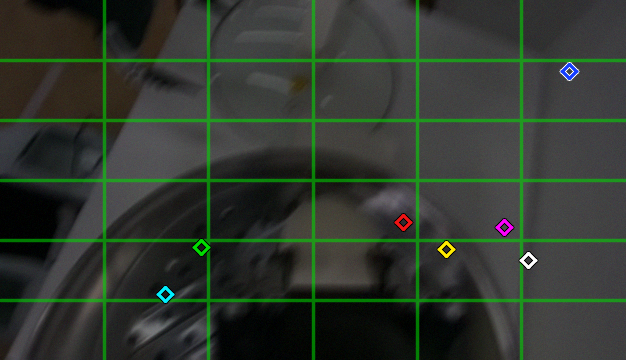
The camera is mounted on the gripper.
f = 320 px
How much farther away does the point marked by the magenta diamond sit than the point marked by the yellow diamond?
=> 24.0 centimeters
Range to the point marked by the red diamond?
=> 25.2 centimeters
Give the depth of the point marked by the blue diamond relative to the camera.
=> 53.0 centimeters
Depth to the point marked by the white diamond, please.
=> 46.8 centimeters
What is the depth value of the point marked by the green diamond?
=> 25.9 centimeters
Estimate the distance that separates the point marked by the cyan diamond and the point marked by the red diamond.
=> 19.3 centimeters
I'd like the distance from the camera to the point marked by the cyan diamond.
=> 24.7 centimeters
